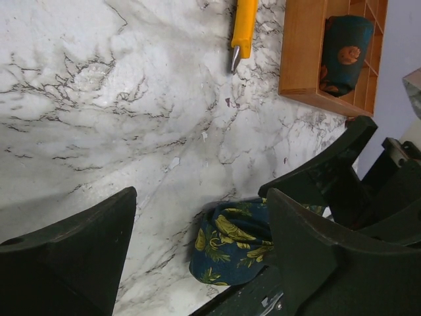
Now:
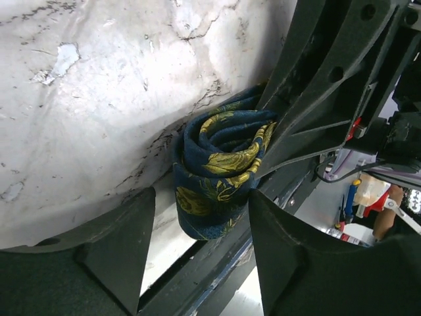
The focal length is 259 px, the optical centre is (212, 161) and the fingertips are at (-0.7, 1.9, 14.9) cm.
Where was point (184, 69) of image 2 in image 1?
[219, 178]
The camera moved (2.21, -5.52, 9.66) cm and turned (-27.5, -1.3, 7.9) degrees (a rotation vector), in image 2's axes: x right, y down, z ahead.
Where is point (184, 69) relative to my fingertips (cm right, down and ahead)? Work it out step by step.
Match in image 1: (219, 178)
Lens distortion: small
With the camera's turn undone = (219, 178) rotated by (27.5, 1.3, -7.9) degrees = (219, 46)
Shift in x = 219 − 184 = 35 px
Pixels from centre = 219 − 212 = 7 px
Depth = (focal length × move right − pixels from centre × move ahead) ÷ shift = (259 × 2.21 − 7 × 9.66) ÷ 35 = (572.39 − 67.62) ÷ 35 = 504.77 ÷ 35 = 14.4 cm
Right of the camera = (x − centre x) × depth ÷ focal length = (184 − 212) × 14.4 ÷ 259 = -1.6 cm
Down from the camera = (y − centre y) × depth ÷ focal length = (69 − 161) × 14.4 ÷ 259 = -5.1 cm
Offset = (right, down, depth) − fingertips = (-1.6, -5.1, 14.4) − (-0.7, 1.9, 14.9) = (-0.9, -7.0, -0.5) cm
Would the fingertips close on that exact spot? no
